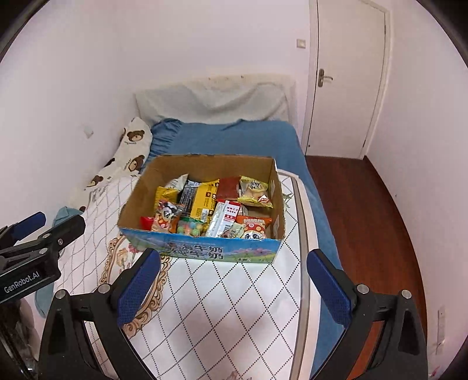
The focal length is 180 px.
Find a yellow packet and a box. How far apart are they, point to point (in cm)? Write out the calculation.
Yellow packet: pixel (205, 197), depth ~ 43.5 cm
Box: pixel (204, 168), depth ~ 46.9 cm
Difference across the image ~ 7.7 cm
Depth difference = 46.9 - 43.5 = 3.4 cm
Distance = sqrt(difference across the image**2 + depth difference**2) = sqrt(7.7**2 + 3.4**2) = 8.4 cm
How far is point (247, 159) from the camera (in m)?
0.445
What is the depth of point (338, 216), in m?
1.272
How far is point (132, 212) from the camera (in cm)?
34.7
